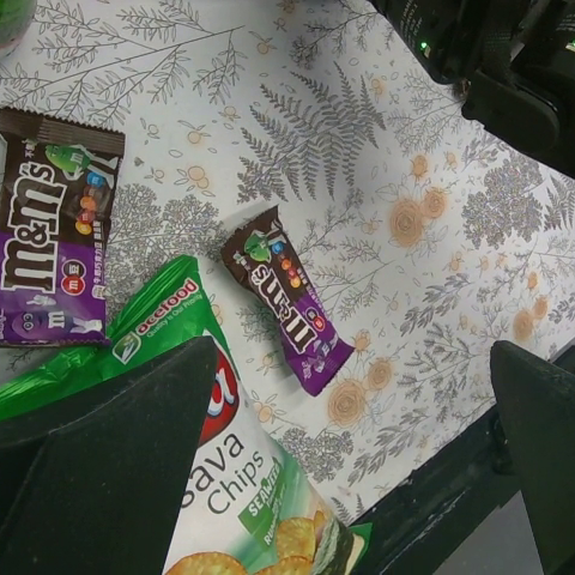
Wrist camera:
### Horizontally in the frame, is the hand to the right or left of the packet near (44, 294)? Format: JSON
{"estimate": "right"}

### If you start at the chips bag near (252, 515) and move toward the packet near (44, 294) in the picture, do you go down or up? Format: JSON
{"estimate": "up"}

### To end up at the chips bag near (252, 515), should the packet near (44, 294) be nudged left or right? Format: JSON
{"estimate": "right"}

